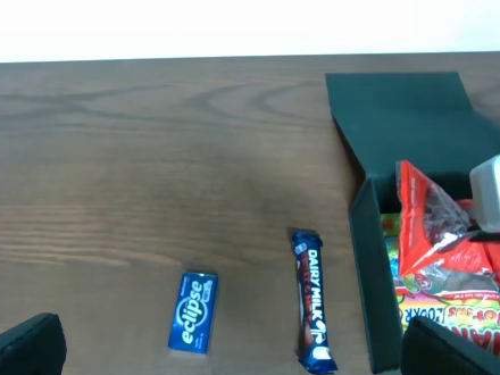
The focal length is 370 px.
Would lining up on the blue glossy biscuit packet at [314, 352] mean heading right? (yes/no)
Yes.
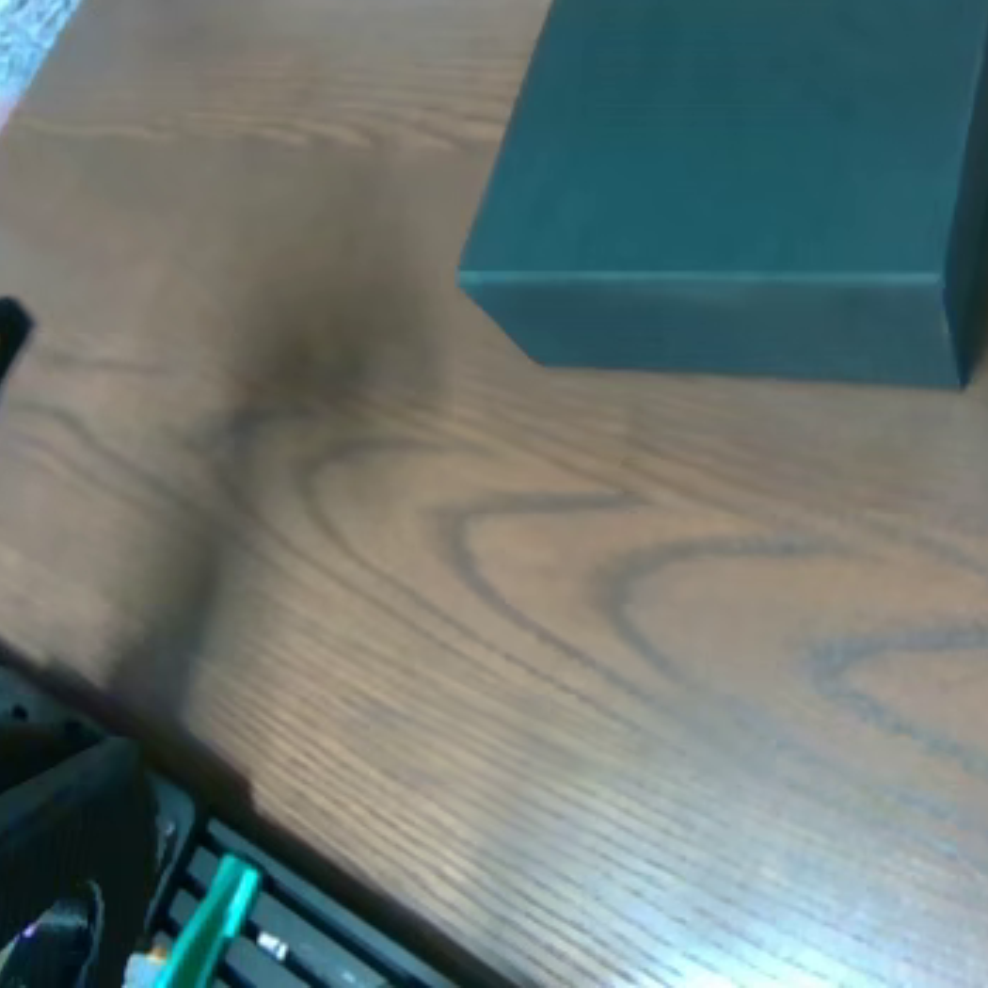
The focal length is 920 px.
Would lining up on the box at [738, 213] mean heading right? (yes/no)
Yes.
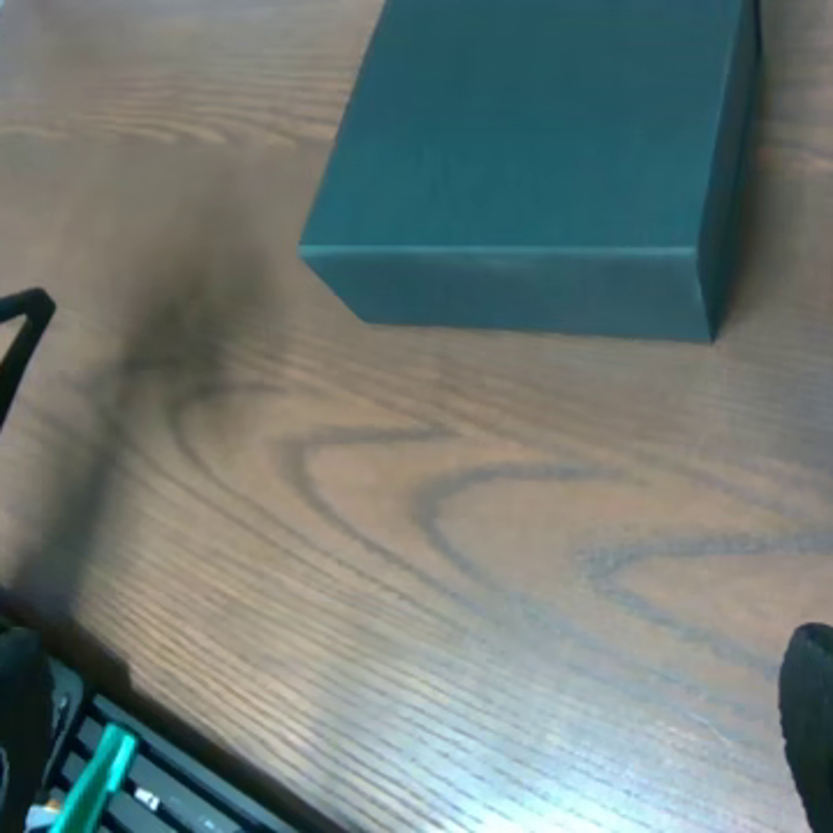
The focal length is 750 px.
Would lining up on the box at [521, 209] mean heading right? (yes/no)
Yes.
